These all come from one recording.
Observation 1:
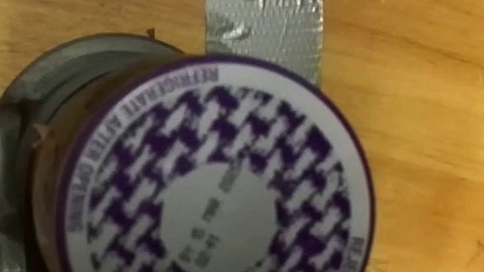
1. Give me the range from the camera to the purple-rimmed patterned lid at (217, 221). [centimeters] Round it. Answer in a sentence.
The camera depth at the purple-rimmed patterned lid at (217, 221) is 13 cm.
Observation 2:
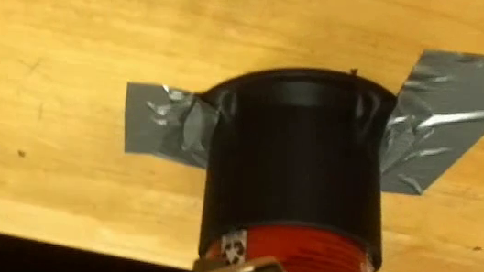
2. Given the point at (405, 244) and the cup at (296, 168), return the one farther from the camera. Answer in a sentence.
Comparing the point at (405, 244) with the cup at (296, 168), the object at greater depth is the point at (405, 244).
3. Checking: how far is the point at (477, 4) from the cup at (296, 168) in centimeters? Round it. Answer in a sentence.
The point at (477, 4) and the cup at (296, 168) sit about 9 cm from each other.
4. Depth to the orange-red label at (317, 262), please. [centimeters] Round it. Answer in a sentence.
In this image, the depth of the orange-red label at (317, 262) is roughly 28 cm.
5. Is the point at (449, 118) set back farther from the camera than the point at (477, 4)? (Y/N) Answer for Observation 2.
Y
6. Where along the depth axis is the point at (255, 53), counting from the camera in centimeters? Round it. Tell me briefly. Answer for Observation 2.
The camera depth at the point at (255, 53) is 30 cm.
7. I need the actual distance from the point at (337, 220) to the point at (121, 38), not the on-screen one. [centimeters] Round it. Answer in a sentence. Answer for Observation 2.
The distance separating the point at (337, 220) and the point at (121, 38) is roughly 12 cm.
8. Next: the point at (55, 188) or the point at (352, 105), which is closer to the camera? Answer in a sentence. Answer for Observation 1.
Checking the point at (55, 188) against the point at (352, 105), the one with less depth is the point at (55, 188).
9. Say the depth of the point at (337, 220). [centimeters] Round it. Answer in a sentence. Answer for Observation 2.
The distance from the camera to the point at (337, 220) is 29 cm.
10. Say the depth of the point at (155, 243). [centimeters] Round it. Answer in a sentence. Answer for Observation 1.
Measured from the camera, the point at (155, 243) is 13 cm away.
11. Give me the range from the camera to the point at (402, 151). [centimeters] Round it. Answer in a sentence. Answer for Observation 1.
The camera sees the point at (402, 151) at a depth of 30 cm.
